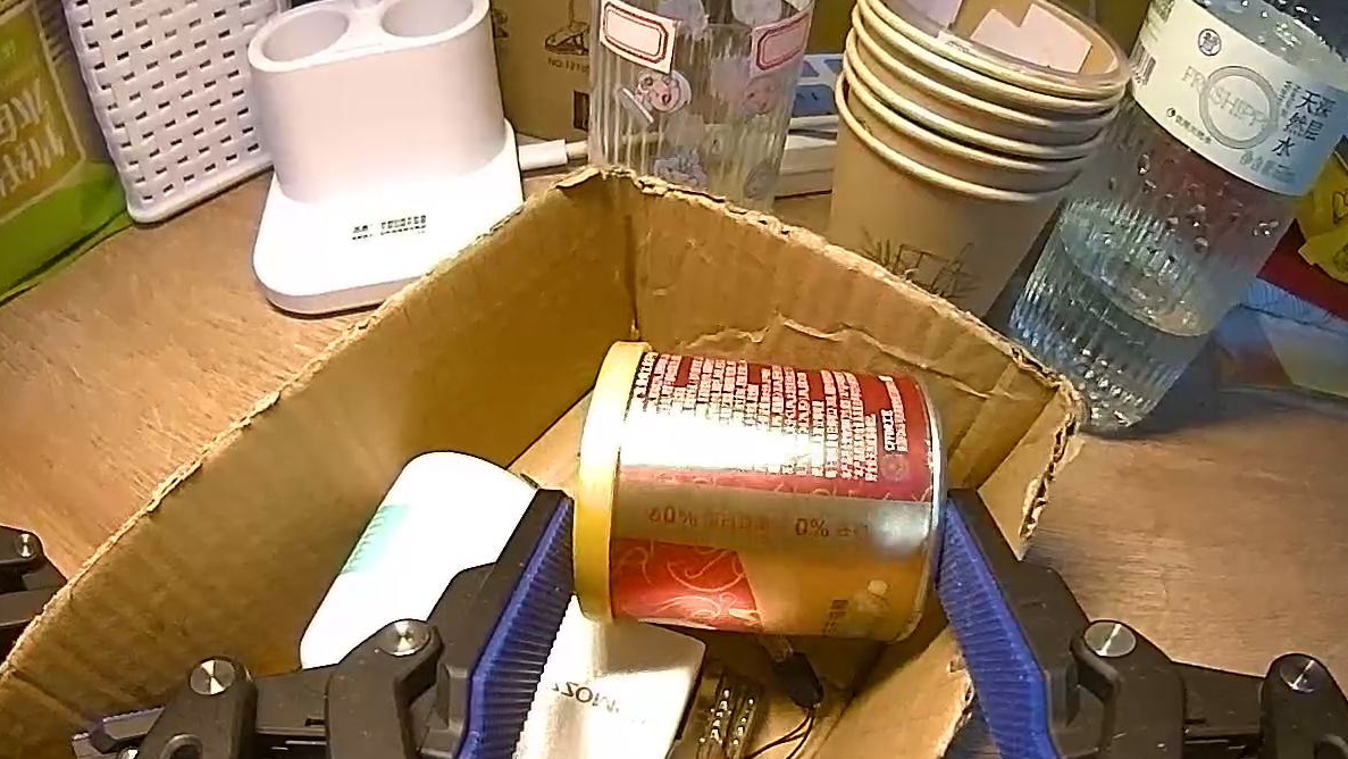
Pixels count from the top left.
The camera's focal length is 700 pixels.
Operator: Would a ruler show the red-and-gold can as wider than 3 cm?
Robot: Yes
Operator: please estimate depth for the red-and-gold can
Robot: 10.5 cm
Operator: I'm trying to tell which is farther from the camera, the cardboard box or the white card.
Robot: The cardboard box
